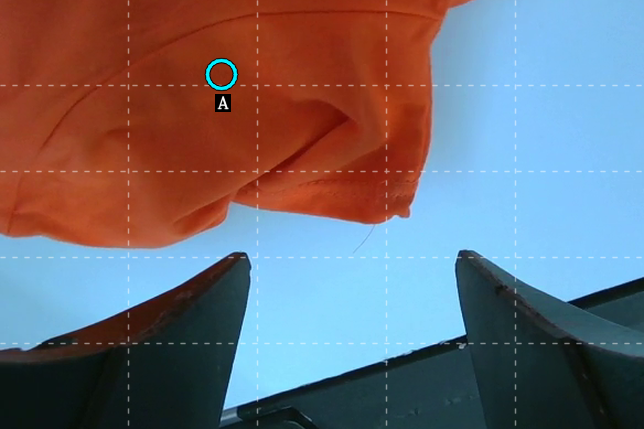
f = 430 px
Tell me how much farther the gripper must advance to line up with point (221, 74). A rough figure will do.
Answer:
Roughly 48 mm.
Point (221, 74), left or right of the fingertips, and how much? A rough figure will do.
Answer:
Probably 45 mm left.
